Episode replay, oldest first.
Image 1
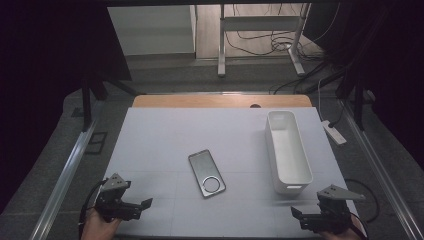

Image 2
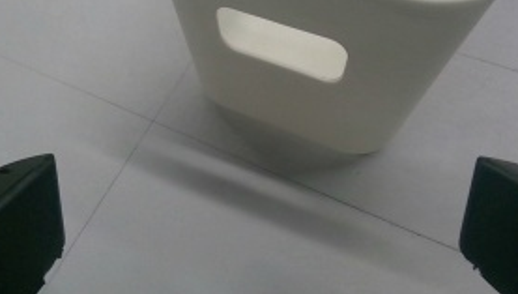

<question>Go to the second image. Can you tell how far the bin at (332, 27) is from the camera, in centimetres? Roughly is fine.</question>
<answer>11</answer>
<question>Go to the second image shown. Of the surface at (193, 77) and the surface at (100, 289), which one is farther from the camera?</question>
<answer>surface at (193, 77)</answer>
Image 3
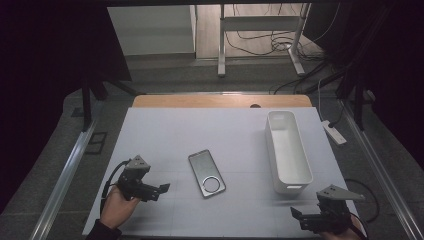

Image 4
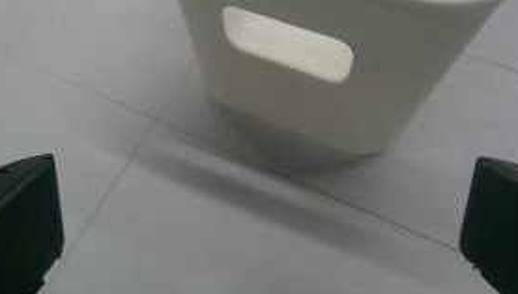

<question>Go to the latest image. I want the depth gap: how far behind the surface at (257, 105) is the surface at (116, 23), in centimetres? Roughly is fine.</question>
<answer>4</answer>
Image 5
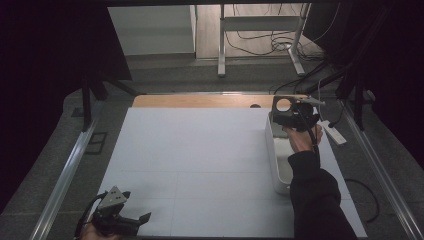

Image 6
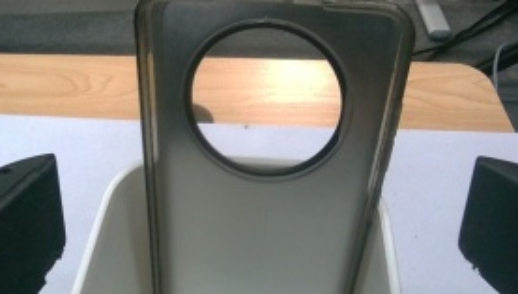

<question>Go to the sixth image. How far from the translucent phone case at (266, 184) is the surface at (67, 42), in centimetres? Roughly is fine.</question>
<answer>152</answer>
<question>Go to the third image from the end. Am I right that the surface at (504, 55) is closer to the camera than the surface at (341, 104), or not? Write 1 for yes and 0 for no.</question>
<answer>0</answer>
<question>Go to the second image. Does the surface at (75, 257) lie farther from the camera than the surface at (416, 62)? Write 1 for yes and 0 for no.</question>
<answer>1</answer>
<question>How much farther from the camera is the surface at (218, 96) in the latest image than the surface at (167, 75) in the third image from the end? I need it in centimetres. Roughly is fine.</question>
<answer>14</answer>
